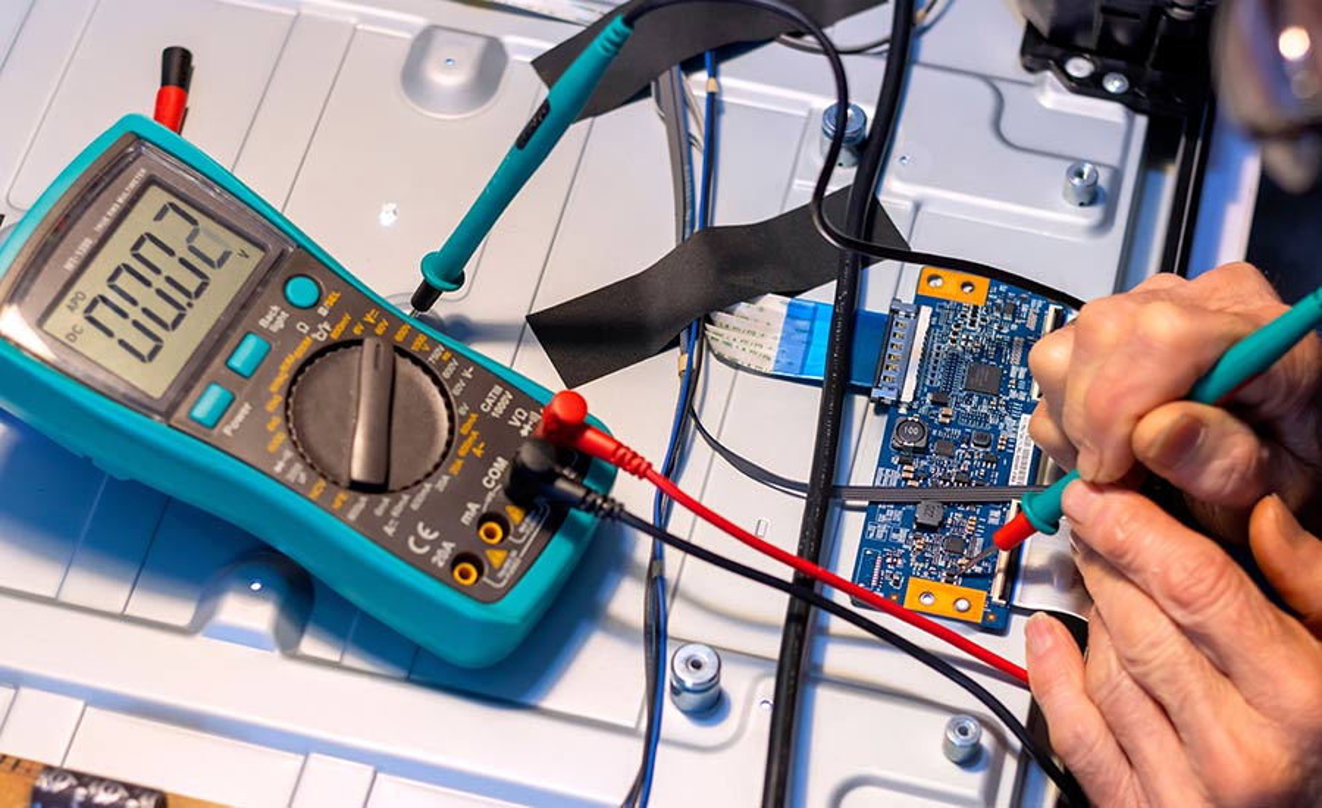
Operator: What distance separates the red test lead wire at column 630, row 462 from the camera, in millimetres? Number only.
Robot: 647
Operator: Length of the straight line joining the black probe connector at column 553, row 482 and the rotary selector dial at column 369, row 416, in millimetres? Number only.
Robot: 57
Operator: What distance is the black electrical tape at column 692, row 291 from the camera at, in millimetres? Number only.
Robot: 721
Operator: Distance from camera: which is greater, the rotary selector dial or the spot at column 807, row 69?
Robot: spot at column 807, row 69
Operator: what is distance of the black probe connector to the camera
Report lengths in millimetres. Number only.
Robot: 648
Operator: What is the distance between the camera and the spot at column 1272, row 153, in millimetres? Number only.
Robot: 775
